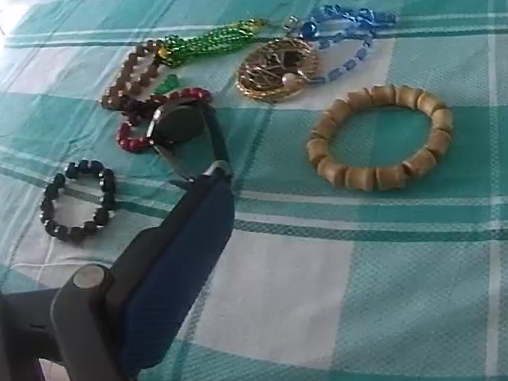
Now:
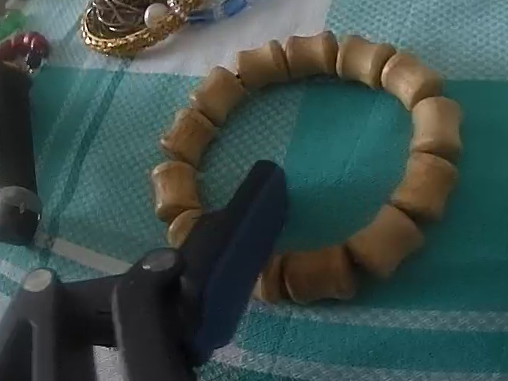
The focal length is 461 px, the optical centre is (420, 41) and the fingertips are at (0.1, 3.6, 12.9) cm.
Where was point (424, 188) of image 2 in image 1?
[437, 142]
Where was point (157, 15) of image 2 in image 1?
[291, 79]
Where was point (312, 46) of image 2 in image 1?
[384, 90]
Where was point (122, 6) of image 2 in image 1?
[268, 74]
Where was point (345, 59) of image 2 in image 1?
[400, 96]
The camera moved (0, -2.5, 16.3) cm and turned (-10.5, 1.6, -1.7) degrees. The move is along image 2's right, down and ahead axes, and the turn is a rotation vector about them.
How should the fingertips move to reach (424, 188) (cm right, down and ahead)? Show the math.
Match in image 1: (437, 142)
Lens distortion: small
Corrected for the turn = (437, 142) rotated by (10.5, -1.6, 1.7) degrees = (422, 56)
Shift in y = 56 - 188 = -132 px
Pixels from centre = 56 - 41 = 15 px
Depth = (focal length * move down - pixels from centre * move ahead) / shift = (461 * (-2.5) - 15 * 16.3) / (-132) = (-1152.5 - 244.5) / (-132) = -1397 / (-132) = 10.6 cm
Right of the camera ≈ 0.1 cm
Down from the camera ≈ 3.5 cm
Offset = (right, down, depth) - fingertips = (0.1, 3.5, 10.6) - (0.1, 3.6, 12.9) = (0.0, -0.1, -2.3) cm
Between the fingers? yes
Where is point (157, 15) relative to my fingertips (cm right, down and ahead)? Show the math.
Match in image 1: (291, 79)
Lens distortion: too large to triangulate
Estimated depth ≈ 16.1 cm
Right of the camera ≈ -10.4 cm
Down from the camera ≈ -1.0 cm
Offset = (right, down, depth) - fingertips = (-10.4, -1.0, 16.1) - (0.1, 3.6, 12.9) = (-10.5, -4.6, 3.2) cm
Between the fingers? no
